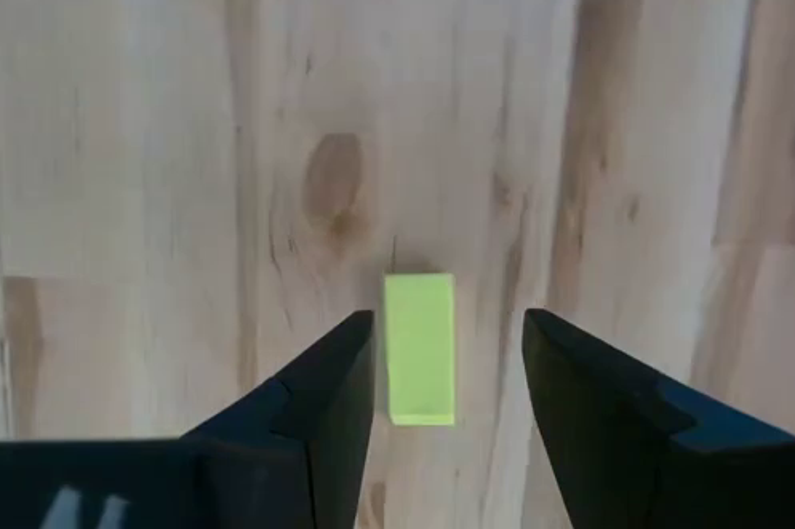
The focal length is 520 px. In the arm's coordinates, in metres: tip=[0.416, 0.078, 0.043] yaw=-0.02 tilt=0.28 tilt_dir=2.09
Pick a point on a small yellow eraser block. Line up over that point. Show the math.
Small yellow eraser block: pixel (416, 291)
Spot straight below the gripper: (463, 291)
Error right in the image: about -0.013 m
Error up in the image: about 0.000 m
Image right, in the arm's axes = (cos(yaw), sin(yaw)) = (cos(-0.02), sin(-0.02)) = (1.000, -0.020)
Image up, in the arm's axes = (-sin(yaw), cos(yaw)) = (0.020, 1.000)
Move = error right * image right + error up * image up = -0.013 * (1.000, -0.020) + 0.000 * (0.020, 1.000) = (-0.013, 0.000) m
Target = tip + move = (0.416, 0.078) + (-0.013, 0.000) = (0.403, 0.078) m
Distance to move = sqrt((-0.013)^2 + 0.000^2) = 0.013 m
Lined up to begin with (within 0.02 m)? 0.013 < 0.02, so yes
